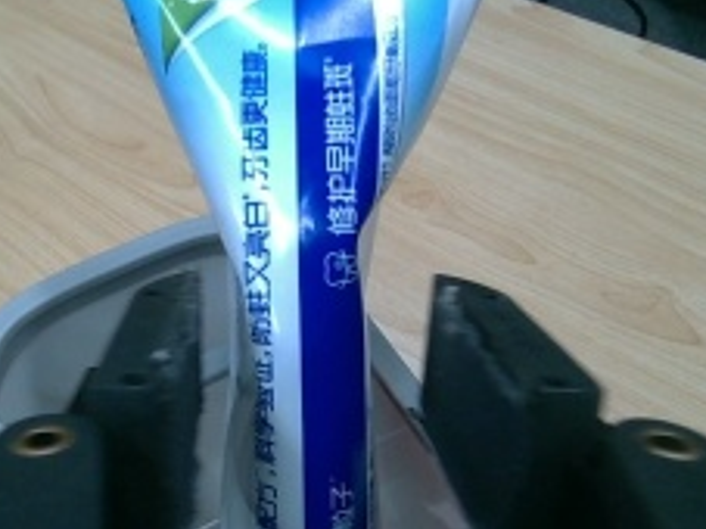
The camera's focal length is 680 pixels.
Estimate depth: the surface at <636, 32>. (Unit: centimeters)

153.3 cm

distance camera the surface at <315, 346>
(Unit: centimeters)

7.2 cm

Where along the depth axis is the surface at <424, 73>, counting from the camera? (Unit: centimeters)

7.8 cm

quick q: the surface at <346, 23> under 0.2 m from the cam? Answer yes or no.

Yes

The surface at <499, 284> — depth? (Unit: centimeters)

28.5 cm

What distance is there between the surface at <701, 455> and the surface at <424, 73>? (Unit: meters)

0.049 m

